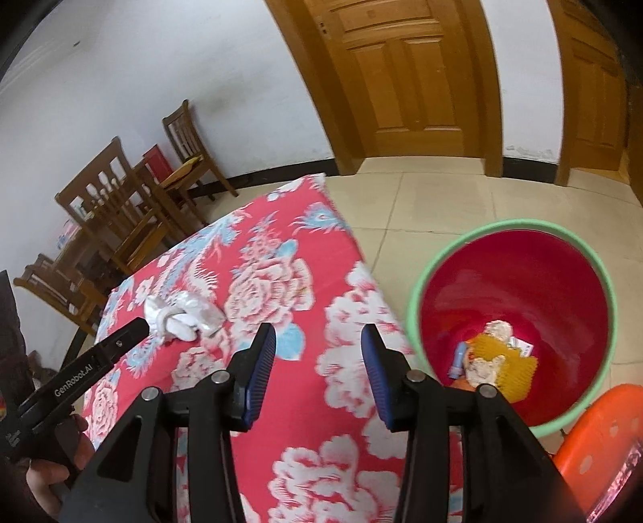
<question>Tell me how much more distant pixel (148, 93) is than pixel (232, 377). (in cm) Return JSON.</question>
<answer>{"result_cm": 126}</answer>
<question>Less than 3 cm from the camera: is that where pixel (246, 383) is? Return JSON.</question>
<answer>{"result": false}</answer>
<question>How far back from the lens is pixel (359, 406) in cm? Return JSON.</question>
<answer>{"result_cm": 16}</answer>
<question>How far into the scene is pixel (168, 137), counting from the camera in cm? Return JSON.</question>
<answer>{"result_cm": 168}</answer>
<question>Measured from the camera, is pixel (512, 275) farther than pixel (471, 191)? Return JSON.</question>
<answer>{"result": false}</answer>
